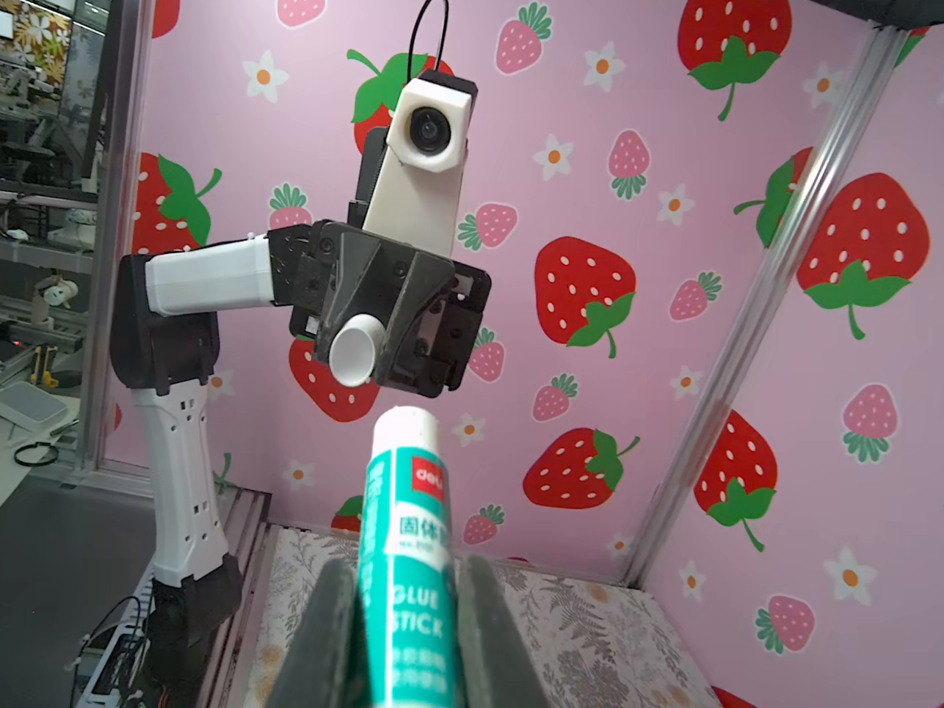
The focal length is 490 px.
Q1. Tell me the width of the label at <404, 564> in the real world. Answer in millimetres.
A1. 15 mm

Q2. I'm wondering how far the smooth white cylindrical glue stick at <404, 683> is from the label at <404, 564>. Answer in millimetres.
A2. 17 mm

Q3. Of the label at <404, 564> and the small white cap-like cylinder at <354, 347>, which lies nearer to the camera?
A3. The label

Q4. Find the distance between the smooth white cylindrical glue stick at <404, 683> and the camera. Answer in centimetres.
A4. 7 cm

